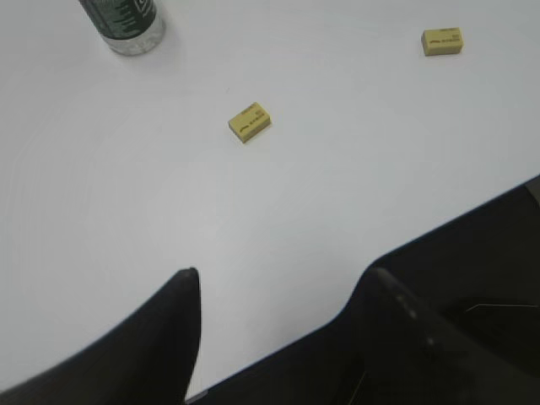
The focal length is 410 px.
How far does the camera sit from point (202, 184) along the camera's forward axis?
0.349 m

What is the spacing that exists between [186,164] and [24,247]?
0.143 metres

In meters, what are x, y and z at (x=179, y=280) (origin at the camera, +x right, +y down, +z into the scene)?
(-0.023, 0.024, 0.107)

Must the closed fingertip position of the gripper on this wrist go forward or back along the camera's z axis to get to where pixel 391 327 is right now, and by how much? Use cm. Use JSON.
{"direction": "back", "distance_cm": 2.7}

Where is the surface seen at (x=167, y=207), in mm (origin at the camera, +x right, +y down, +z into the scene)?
(-85, 17, 343)

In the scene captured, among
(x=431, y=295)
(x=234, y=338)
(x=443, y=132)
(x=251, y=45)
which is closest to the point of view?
(x=234, y=338)

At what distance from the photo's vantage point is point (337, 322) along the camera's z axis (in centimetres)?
30.4

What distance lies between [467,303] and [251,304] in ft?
2.629

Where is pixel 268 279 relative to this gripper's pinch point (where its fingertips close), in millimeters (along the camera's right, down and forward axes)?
(-4, 35, 196)

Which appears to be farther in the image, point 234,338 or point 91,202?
point 91,202

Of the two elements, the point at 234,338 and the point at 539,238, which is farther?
the point at 539,238

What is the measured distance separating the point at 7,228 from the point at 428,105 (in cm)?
37.0

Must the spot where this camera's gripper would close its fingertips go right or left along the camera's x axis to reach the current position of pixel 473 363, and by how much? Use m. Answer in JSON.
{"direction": "right", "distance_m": 0.033}

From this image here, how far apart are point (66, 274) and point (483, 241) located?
0.942 m

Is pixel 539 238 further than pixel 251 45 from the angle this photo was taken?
Yes

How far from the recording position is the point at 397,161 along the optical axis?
346 mm

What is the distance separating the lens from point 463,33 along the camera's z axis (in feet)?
1.287

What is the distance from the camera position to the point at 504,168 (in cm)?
33.9

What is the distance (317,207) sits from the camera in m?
0.335

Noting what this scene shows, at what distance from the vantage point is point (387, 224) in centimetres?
32.7

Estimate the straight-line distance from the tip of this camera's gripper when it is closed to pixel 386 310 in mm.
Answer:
35

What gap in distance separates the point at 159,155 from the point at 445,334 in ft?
1.026

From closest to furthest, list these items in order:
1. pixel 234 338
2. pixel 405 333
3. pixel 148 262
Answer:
pixel 405 333
pixel 234 338
pixel 148 262

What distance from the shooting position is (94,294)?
0.319 metres

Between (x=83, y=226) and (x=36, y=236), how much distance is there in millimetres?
38

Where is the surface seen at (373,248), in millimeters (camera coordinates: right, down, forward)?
(79, 47, 320)

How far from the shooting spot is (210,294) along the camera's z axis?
1.031 ft
